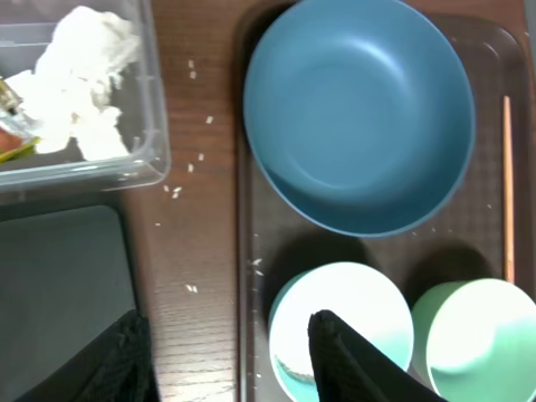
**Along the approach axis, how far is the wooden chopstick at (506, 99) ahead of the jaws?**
~12.1 in.

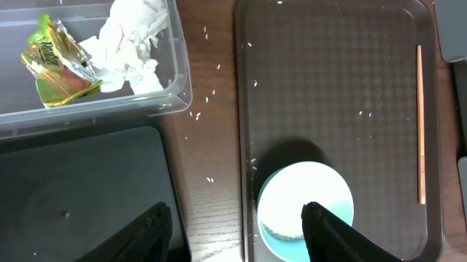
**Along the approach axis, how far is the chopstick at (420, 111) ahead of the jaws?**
~10.4 in.

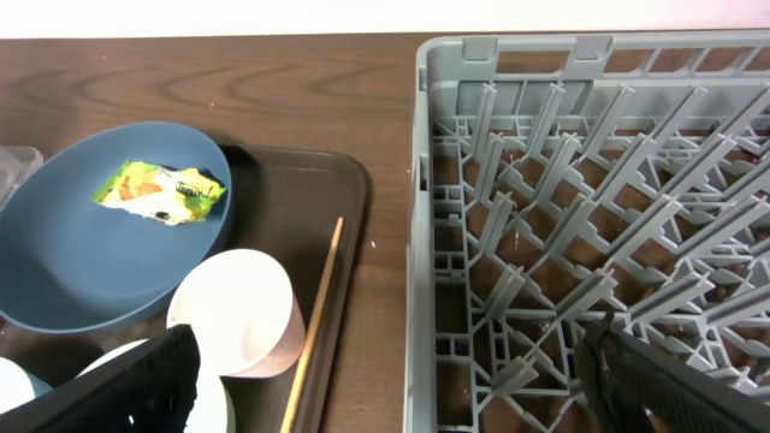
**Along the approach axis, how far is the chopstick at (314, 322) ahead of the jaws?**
~6.7 in.

